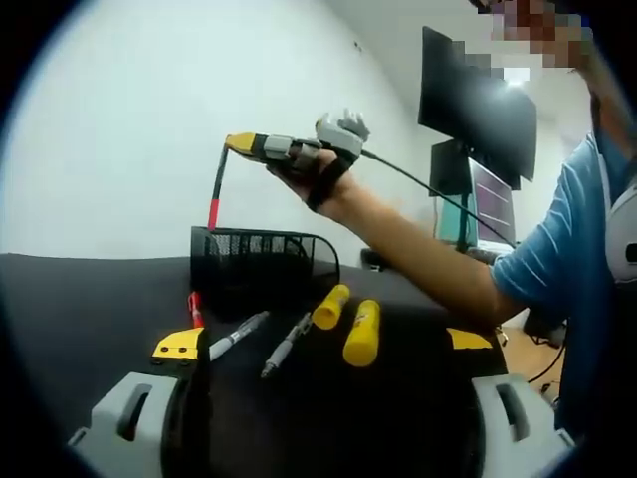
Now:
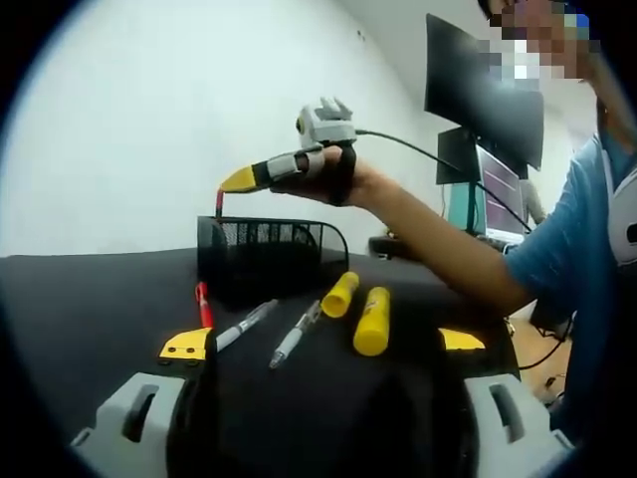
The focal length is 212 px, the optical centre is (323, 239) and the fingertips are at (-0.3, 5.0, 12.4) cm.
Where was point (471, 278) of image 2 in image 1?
[457, 290]
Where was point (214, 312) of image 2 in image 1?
[207, 323]
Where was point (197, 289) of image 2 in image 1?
[190, 298]
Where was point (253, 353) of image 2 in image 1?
[244, 363]
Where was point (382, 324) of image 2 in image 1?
[372, 336]
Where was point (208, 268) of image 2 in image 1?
[201, 278]
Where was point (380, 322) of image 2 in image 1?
[370, 334]
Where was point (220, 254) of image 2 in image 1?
[213, 262]
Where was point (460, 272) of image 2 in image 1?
[445, 284]
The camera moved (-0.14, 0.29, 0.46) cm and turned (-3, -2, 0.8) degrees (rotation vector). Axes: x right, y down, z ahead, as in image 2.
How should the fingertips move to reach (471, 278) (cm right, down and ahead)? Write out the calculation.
Same point in image 1: (457, 290)
Lens distortion: too large to triangulate
Depth by eye ≈ 21.4 cm
Right of the camera ≈ 18.5 cm
Down from the camera ≈ 4.9 cm
Offset = (right, down, depth) - fingertips = (18.5, 4.9, 21.4) - (-0.3, 5.0, 12.4) = (18.8, -0.1, 9.0) cm
Between the fingers? no
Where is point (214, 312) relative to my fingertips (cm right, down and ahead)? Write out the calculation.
Same point in image 1: (207, 323)
Lens distortion: too large to triangulate
Depth by eye ≈ 20.2 cm
Right of the camera ≈ -12.1 cm
Down from the camera ≈ 8.2 cm
Offset = (right, down, depth) - fingertips = (-12.1, 8.2, 20.2) - (-0.3, 5.0, 12.4) = (-11.8, 3.2, 7.8) cm
Between the fingers? no
